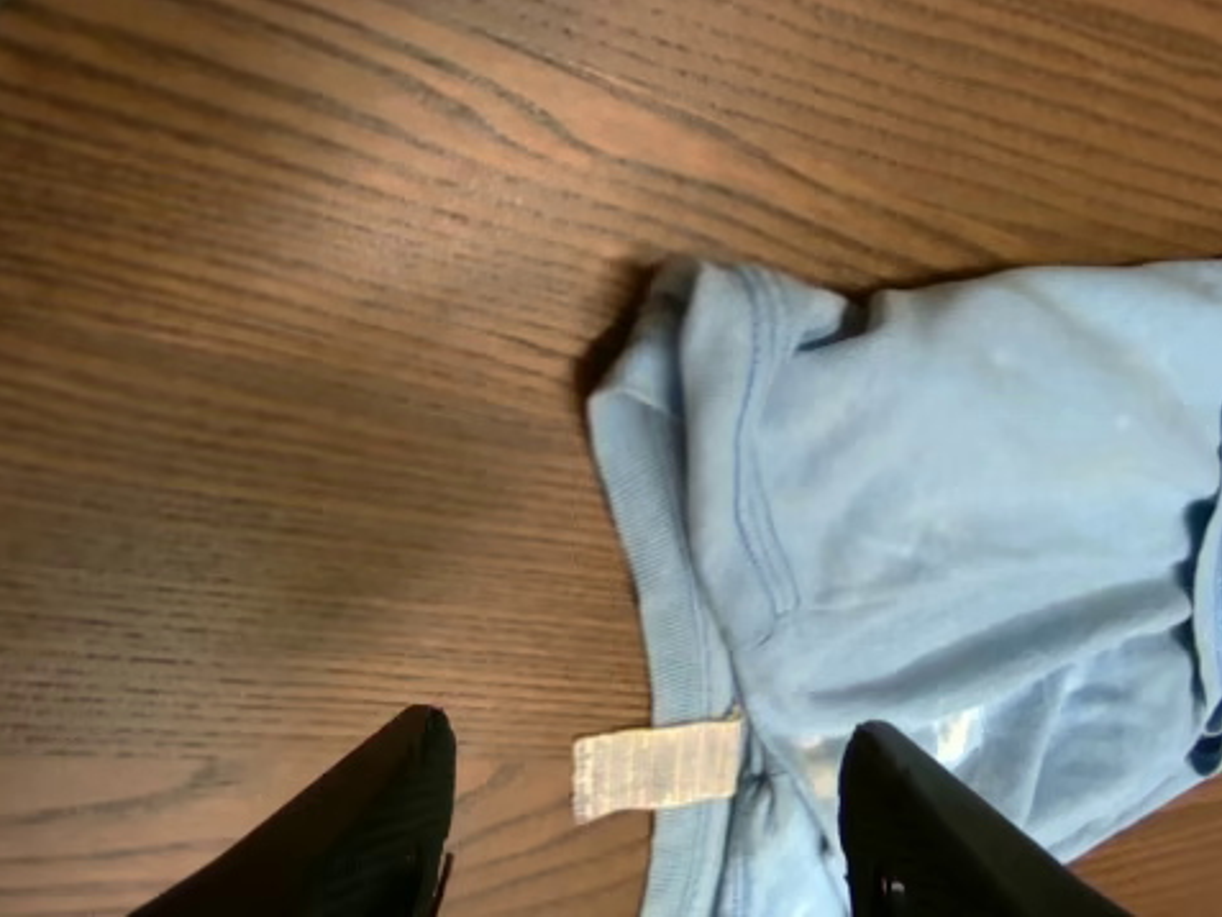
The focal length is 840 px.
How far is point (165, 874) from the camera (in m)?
0.187
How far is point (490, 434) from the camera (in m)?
0.186
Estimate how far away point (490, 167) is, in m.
0.169
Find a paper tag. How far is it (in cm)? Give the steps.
Position in the image: (646, 767)
Opposite edges: (574, 782), (738, 753)
Span in the image = sqrt((738 - 574)**2 + (782 - 753)**2) = 167 px
Actual span ~ 4.8 cm
Distance from the camera = focal length * actual span / span in the image = 840 * 4.8 / 167 = 24.1 cm
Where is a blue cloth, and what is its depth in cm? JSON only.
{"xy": [1041, 508], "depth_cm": 25.0}
